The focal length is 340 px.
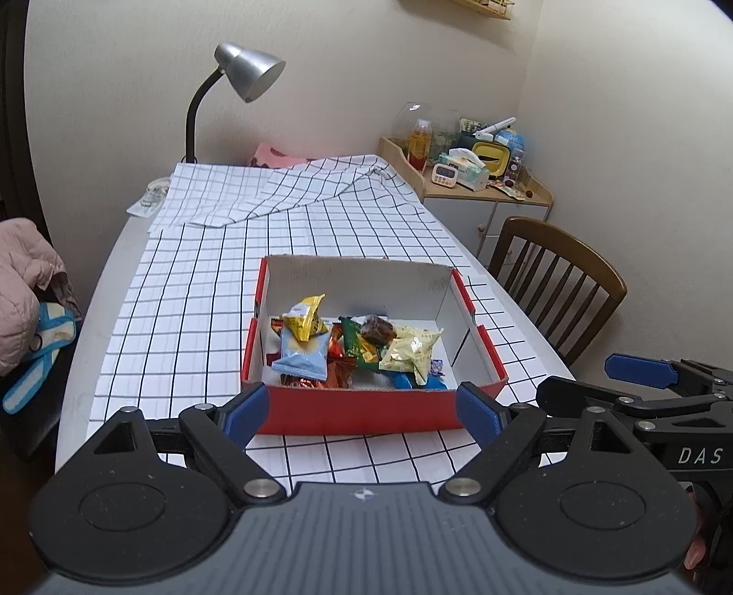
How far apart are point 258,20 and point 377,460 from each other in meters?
1.138

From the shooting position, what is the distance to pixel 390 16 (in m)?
0.831

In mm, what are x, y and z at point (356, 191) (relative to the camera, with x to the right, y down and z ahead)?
(-18, -313, 919)

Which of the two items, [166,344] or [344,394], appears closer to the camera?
[344,394]

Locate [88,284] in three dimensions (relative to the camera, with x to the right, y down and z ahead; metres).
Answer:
(-1.099, -0.077, 1.046)

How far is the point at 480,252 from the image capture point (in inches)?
46.81

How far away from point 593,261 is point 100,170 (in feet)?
5.291

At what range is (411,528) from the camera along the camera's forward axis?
0.049 metres

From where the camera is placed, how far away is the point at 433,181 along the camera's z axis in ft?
3.354

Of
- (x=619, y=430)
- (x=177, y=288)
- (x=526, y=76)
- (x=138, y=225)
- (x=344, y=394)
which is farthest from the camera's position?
(x=526, y=76)

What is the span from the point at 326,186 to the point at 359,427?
28.07 inches

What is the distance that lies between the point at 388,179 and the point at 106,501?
1.034 meters

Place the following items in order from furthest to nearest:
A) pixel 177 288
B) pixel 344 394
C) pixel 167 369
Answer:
pixel 177 288
pixel 167 369
pixel 344 394

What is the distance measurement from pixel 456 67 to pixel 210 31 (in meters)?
0.857

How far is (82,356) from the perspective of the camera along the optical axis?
0.389 metres

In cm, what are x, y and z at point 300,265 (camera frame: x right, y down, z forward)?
(-8.8, -5.5, 47.6)

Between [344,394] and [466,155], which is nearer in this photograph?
[344,394]

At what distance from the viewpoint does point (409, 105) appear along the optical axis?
101.0 centimetres

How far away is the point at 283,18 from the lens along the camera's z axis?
74.6cm

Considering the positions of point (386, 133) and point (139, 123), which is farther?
point (386, 133)

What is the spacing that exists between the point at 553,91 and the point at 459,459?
1.355 m

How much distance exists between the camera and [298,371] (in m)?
0.370

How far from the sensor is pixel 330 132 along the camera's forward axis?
106.4 cm
